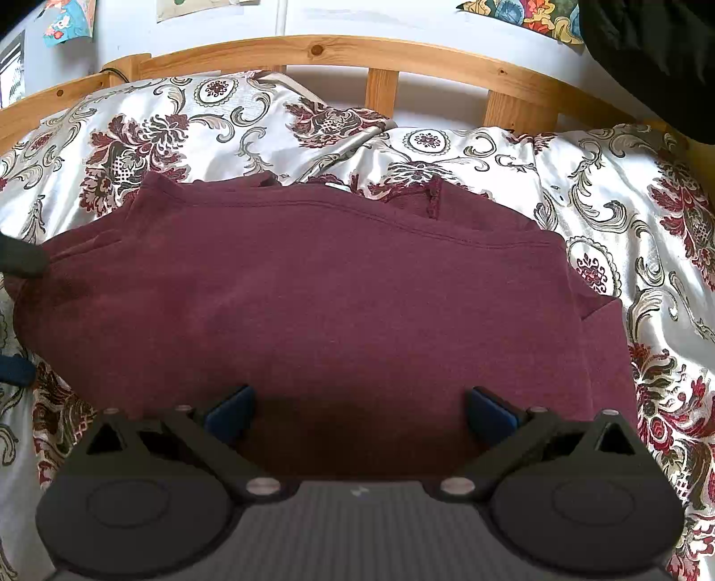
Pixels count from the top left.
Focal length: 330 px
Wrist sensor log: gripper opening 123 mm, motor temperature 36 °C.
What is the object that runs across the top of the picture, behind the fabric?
It is a wooden rail with short upright posts, resembling part of a bed frame.
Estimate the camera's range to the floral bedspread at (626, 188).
26.5 cm.
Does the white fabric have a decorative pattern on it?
Yes, it does.
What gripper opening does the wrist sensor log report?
123 mm
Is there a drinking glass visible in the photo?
No, there is no drinking glass visible in the photo.
